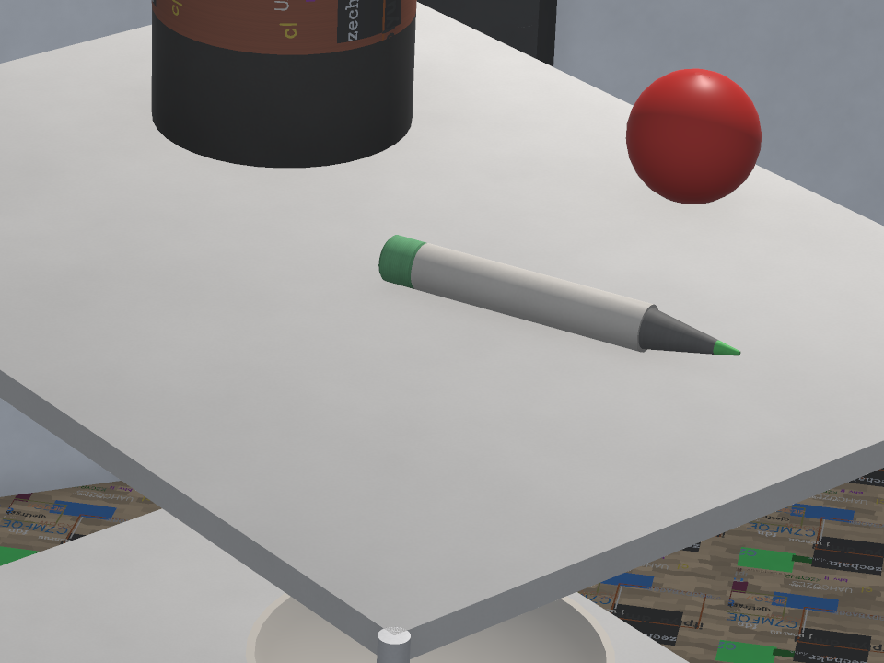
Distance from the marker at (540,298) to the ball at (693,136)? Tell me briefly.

About 9.6 centimetres, straight-line.

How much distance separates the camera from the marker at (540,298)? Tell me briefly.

106.9 centimetres from the camera.

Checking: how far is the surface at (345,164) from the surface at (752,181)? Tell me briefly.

Best guess: 13.4 centimetres.

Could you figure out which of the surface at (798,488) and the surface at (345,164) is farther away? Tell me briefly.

Farther: the surface at (345,164)

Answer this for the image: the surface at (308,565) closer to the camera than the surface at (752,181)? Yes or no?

yes

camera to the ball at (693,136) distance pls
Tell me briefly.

Around 113.3 centimetres.

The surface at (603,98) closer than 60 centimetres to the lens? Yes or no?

no

